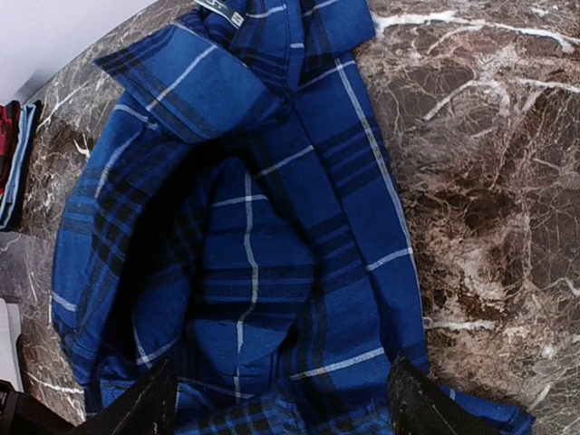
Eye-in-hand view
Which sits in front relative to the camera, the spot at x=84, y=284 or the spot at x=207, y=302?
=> spot at x=84, y=284
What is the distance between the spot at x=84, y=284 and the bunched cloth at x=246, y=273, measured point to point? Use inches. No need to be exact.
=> 3
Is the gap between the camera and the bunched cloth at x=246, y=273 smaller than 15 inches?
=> Yes.
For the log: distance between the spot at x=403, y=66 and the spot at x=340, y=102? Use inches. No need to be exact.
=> 2
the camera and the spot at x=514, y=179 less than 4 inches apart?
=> No.
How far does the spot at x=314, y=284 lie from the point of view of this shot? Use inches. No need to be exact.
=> 6
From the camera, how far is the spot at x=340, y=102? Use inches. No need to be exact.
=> 7
